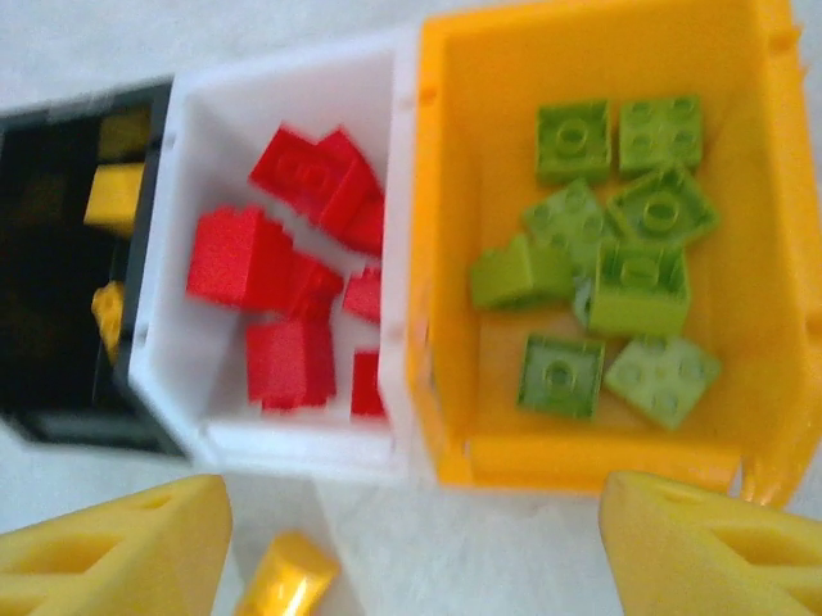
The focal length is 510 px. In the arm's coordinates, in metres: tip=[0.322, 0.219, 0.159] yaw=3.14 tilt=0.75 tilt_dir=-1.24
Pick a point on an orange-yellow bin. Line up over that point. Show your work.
Orange-yellow bin: at (443, 257)
Where the gripper would land: (494, 466)
Error right in the image ≈ -0.009 m
Error up in the image ≈ 0.073 m
Image right, in the arm's axes = (cos(yaw), sin(yaw)) = (cos(3.14), sin(3.14)) = (-1.000, 0.002)
Image up, in the arm's axes = (-sin(yaw), cos(yaw)) = (-0.002, -1.000)
Move = error right × image right + error up × image up = -0.009 × (-1.000, 0.002) + 0.073 × (-0.002, -1.000) = (0.009, -0.073) m
Goal = tip + move = (0.322, 0.219) + (0.009, -0.073) = (0.331, 0.146) m
Length of the move = √(0.009² + (-0.073)²) = 0.074 m
Lined up before the move (within 0.02 m)? 0.074 ≥ 0.02, so no
